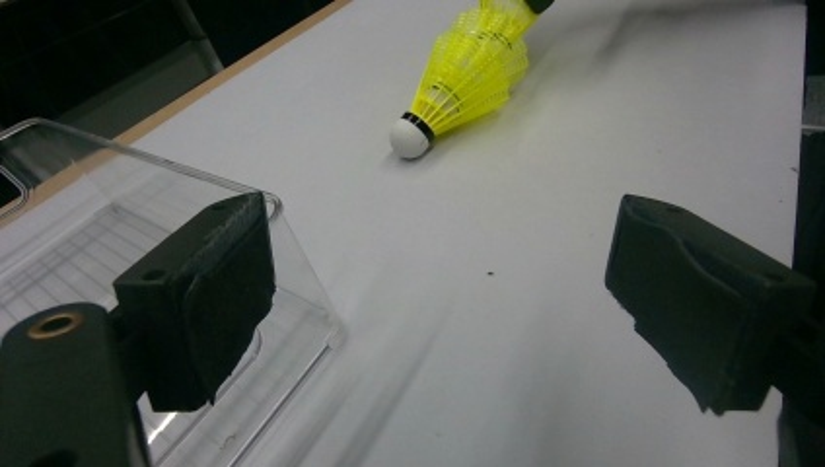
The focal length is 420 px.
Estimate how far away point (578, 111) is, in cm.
28.6
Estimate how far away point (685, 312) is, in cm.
7.3
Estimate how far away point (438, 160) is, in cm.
28.0
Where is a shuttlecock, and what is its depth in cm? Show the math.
Position in the image: (477, 65)
Edge pixels: (430, 57), (485, 112)
Span in the image = √((485 - 430)² + (112 - 57)²) = 78 px
Real span ≈ 5.2 cm
Depth = focal length · real span / span in the image = 420 · 5.2 / 78 = 28.0 cm
